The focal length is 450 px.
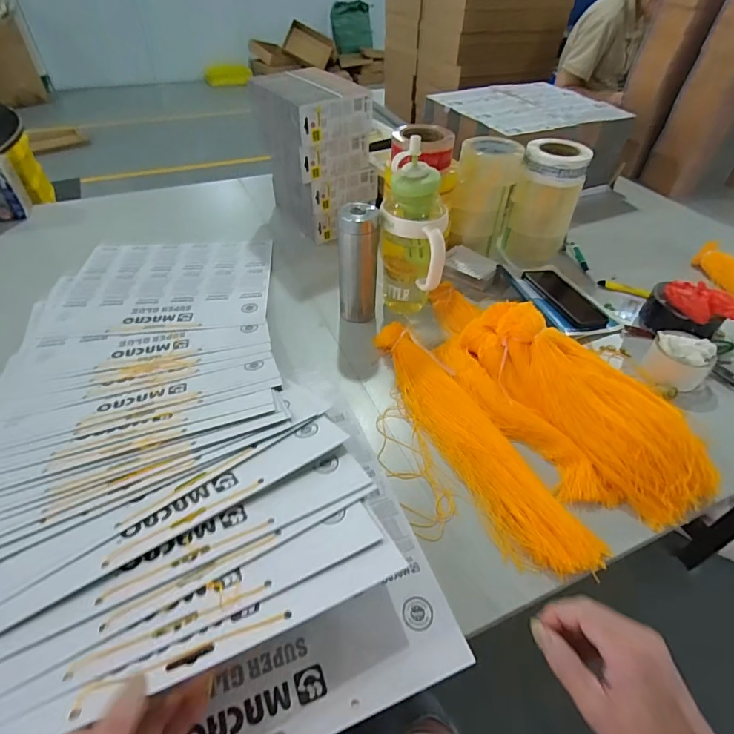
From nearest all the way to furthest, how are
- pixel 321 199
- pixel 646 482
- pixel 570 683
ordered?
1. pixel 570 683
2. pixel 646 482
3. pixel 321 199

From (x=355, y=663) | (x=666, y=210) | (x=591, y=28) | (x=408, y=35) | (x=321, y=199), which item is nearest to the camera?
(x=355, y=663)

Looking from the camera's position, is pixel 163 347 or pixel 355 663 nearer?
pixel 355 663

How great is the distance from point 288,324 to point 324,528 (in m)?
0.403

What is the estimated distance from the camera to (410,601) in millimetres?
418

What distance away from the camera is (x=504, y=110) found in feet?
3.353

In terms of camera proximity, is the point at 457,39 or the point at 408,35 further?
the point at 408,35

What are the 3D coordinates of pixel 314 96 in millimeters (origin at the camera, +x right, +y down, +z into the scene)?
(-88, -455, 752)

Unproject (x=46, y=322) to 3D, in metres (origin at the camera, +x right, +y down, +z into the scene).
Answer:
(-0.522, -0.073, 0.729)

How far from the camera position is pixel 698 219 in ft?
3.519

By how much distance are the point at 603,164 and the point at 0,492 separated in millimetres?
1359

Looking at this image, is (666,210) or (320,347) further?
(666,210)

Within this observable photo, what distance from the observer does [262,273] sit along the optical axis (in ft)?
2.786

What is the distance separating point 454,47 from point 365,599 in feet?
6.077

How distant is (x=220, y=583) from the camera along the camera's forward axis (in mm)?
380

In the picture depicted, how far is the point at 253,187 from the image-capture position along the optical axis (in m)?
1.121

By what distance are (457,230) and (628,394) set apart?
45.6 centimetres

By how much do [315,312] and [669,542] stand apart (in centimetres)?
129.3

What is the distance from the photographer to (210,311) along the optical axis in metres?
0.763

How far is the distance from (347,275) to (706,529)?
44.57 inches

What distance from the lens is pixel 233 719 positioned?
35.4 centimetres

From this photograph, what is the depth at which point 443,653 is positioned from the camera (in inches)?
15.36

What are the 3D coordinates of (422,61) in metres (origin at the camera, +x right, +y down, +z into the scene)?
(0.223, -1.234, 1.810)
